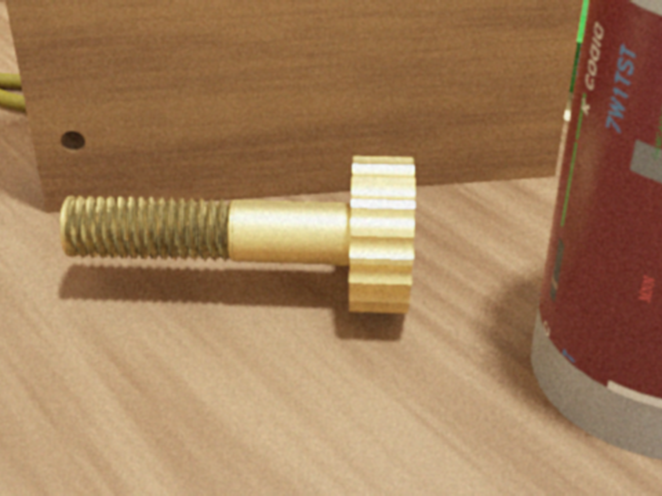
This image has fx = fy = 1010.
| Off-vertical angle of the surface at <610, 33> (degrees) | 0° |
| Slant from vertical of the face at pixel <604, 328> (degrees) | 0° |
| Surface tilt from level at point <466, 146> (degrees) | 90° |
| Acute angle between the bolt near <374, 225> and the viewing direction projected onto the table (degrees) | 88° |
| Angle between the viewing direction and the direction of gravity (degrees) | 54° |
